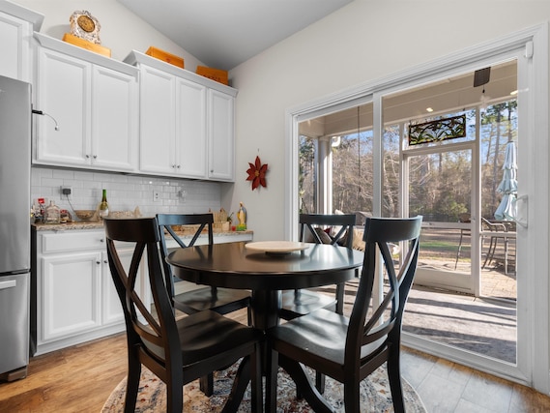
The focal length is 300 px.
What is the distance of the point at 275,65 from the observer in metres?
3.34

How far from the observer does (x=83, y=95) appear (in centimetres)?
260

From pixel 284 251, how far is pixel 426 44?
187 cm

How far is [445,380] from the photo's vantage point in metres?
1.90

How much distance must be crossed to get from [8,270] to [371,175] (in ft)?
8.92

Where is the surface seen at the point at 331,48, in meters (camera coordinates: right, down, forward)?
(0.51, -1.45, 2.82)

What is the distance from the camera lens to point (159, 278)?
1059 mm

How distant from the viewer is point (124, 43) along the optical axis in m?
3.14

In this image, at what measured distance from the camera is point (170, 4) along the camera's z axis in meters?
3.02

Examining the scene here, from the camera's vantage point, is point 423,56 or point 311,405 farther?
point 423,56

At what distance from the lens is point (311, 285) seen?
4.02ft

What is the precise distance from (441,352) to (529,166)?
1.35 meters

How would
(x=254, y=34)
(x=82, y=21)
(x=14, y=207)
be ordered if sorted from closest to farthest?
(x=14, y=207) → (x=82, y=21) → (x=254, y=34)

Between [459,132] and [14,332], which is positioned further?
[459,132]

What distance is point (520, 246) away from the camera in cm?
190

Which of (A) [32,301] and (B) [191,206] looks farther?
(B) [191,206]

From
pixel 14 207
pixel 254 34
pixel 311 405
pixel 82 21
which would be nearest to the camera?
pixel 311 405

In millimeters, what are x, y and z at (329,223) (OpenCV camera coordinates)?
(401, 130, 2290)

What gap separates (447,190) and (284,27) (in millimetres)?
2199

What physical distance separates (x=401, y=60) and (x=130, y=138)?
248cm

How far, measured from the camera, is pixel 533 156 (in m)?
1.83

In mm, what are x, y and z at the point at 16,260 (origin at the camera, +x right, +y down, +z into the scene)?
(-1621, 340, 1843)

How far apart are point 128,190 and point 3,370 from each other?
1852 millimetres
